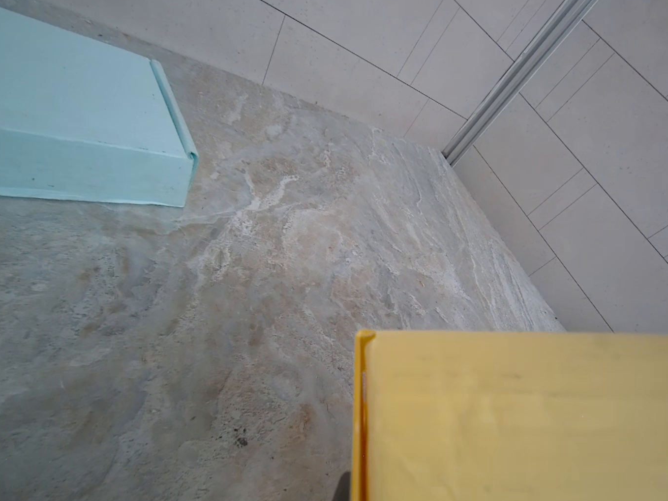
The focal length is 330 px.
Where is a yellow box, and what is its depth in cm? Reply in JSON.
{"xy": [548, 453], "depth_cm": 5.6}
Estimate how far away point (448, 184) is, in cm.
64.8
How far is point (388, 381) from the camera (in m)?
0.062
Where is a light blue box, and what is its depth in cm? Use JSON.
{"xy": [46, 114], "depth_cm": 18.2}
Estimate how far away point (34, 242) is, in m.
0.183
